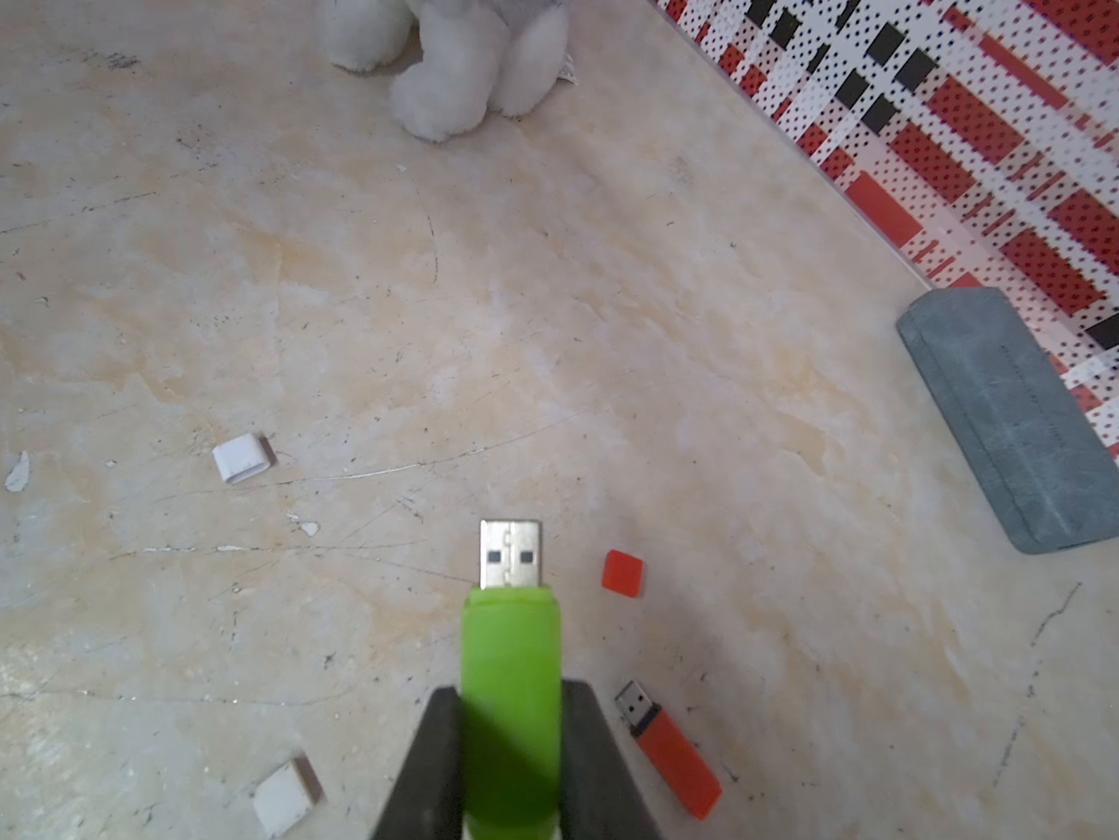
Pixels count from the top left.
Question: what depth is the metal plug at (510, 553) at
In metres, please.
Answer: 0.101

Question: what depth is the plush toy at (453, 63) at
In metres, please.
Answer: 0.302

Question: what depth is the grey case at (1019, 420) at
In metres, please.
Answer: 0.297

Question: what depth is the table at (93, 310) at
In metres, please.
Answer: 0.245

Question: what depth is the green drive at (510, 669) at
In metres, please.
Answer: 0.087

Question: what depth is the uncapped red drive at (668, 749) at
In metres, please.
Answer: 0.212

